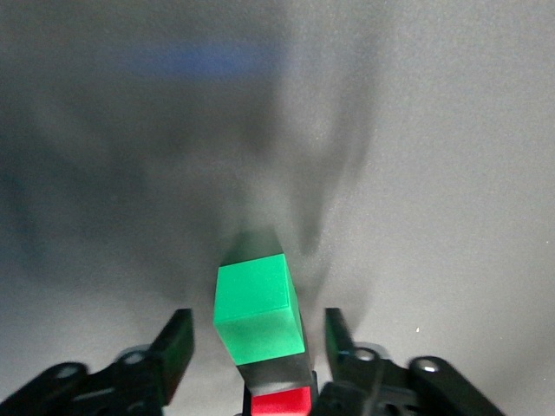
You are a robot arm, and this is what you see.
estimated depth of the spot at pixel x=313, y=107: 131 millimeters
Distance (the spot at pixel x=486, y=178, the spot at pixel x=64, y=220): 196 millimeters
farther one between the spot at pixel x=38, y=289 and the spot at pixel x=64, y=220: The spot at pixel x=38, y=289
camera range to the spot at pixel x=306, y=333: 217 millimeters
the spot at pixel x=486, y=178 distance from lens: 157 millimeters
